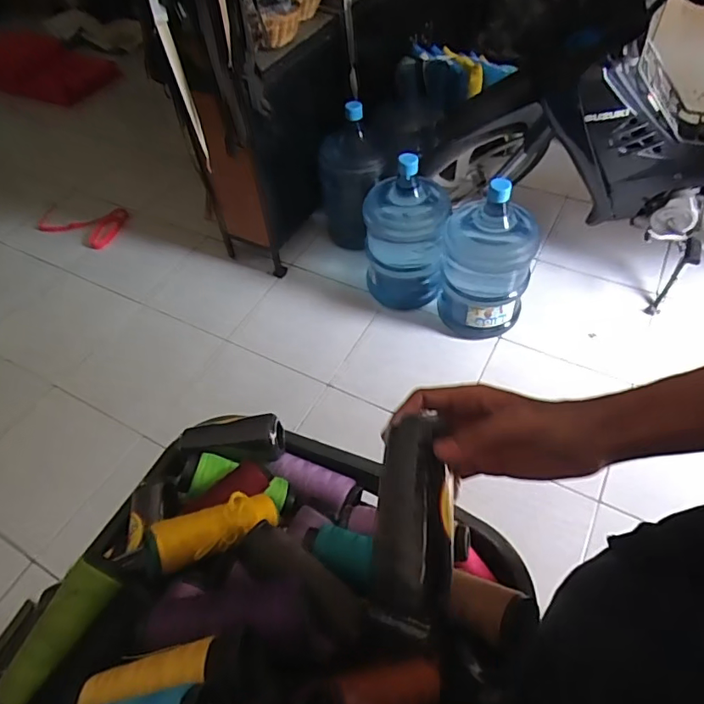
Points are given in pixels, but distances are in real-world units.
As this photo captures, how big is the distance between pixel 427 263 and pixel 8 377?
4.383ft

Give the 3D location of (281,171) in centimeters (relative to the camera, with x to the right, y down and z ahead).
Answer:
(-23.2, -59.1, 168.4)

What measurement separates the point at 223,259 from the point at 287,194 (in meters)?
0.33

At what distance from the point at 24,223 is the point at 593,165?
6.737ft

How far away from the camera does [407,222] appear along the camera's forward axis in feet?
4.70

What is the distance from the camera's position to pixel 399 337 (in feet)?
5.25

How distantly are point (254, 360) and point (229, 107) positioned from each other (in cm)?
70.2

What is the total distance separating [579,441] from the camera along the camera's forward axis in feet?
1.08

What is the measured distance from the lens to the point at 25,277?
1.81 m

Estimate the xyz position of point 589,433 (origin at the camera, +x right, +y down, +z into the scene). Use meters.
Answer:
(0.149, 0.052, 0.324)

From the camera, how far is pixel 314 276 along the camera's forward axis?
178.3 centimetres

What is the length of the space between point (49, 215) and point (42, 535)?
47.96 inches

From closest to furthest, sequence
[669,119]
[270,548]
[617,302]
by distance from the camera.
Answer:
[270,548]
[669,119]
[617,302]

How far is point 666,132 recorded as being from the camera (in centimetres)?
139.2

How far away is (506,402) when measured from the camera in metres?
0.34

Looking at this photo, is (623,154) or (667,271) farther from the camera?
(667,271)

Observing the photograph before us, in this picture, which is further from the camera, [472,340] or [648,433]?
[472,340]

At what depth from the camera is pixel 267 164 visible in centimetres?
163.9

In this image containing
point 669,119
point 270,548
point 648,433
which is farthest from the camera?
point 669,119

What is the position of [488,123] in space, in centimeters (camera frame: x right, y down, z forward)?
(37.4, -62.7, 140.9)

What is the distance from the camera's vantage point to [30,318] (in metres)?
1.71

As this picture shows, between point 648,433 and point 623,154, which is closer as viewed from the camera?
point 648,433

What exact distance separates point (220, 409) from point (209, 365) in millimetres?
170
